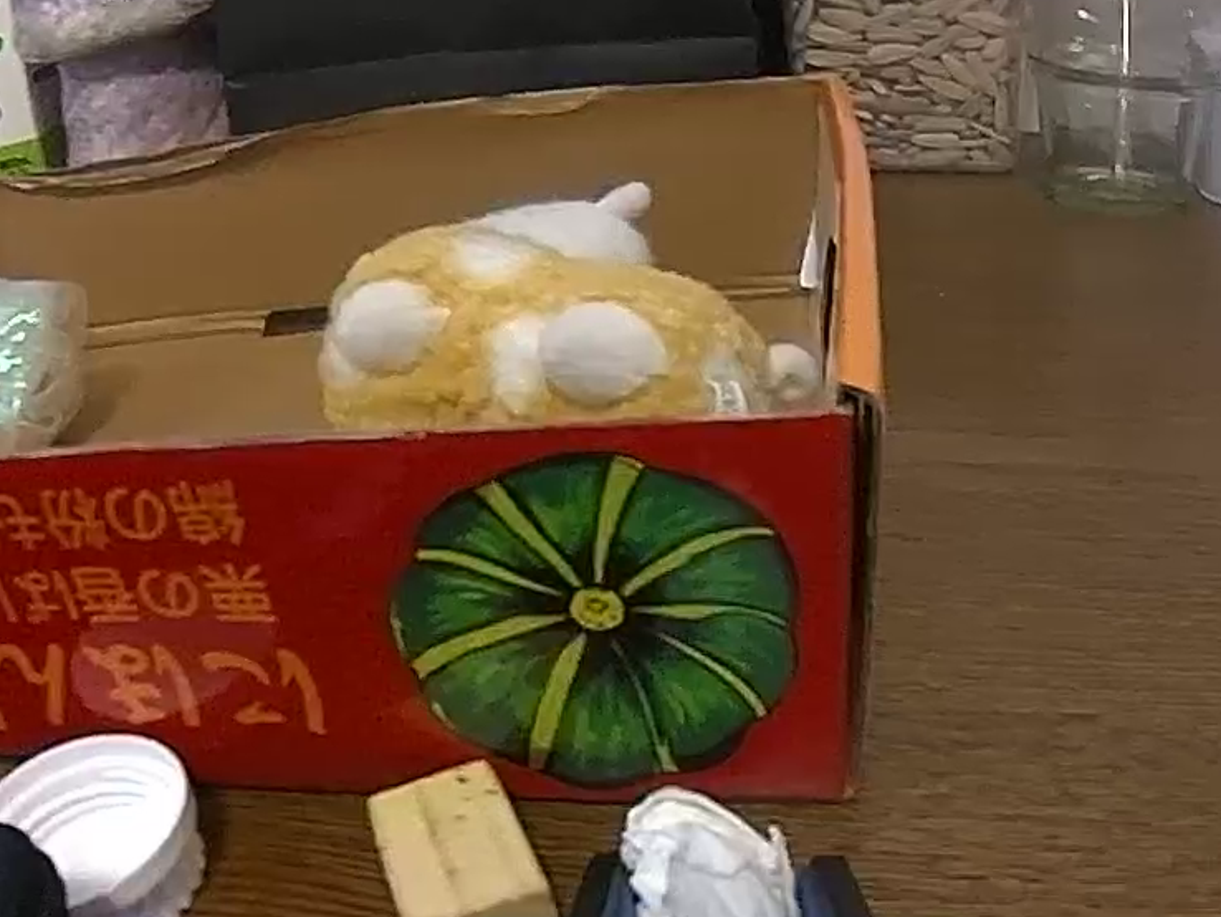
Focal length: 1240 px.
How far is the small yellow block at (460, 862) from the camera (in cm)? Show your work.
True size ≈ 2.1 cm
Edges: (390, 885), (527, 842)
Size in pixels = √((527 - 390)² + (885 - 842)²) = 144 px
Distance = focal length · true size / size in pixels = 1240 · 2.1 / 144 = 18.1 cm
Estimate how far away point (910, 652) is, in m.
0.23
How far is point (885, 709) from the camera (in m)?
0.21
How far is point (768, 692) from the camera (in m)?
0.18
